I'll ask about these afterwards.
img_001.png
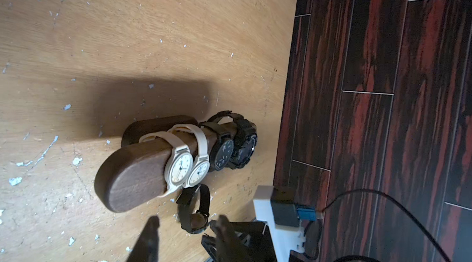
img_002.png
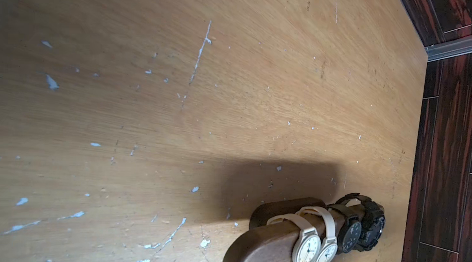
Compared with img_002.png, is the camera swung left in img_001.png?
no
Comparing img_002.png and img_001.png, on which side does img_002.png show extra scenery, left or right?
left
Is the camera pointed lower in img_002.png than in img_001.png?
no
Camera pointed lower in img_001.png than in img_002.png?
yes
